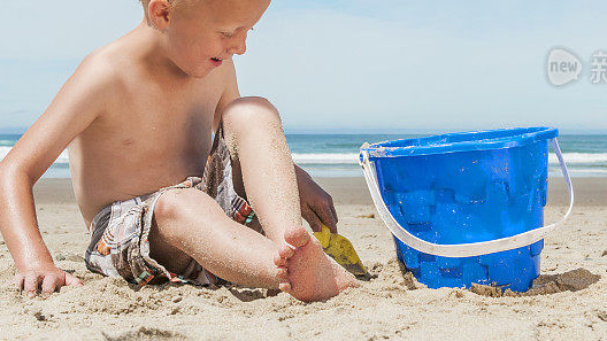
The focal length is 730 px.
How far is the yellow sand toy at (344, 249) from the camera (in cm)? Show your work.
Opposite edges: (313, 232), (368, 276)
Physical span ≈ 24.9 cm
Span in the image = √((368 - 313)² + (276 - 232)²) = 70 px
Depth = focal length · physical span / span in the image = 730 · 24.9 / 70 = 259.7 cm
